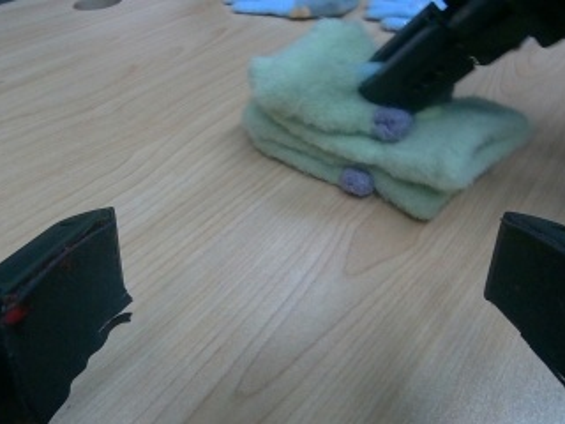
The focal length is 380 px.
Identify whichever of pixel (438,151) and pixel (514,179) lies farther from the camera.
pixel (514,179)
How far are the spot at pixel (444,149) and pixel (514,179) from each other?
about 0.061 m
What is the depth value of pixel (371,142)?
about 0.164 m
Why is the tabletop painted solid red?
It isn't; it's light wood-grain.
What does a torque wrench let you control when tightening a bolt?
It lets you control how much turning force is applied to the bolt.
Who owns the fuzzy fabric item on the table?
The photo can't show who owns it, so I can't tell.
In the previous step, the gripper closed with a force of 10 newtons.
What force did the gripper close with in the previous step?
The gripper closed with a force of 10 newtons.
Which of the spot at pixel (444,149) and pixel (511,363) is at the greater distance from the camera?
the spot at pixel (444,149)
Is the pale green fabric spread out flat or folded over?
The pale green fabric is folded over in layers.
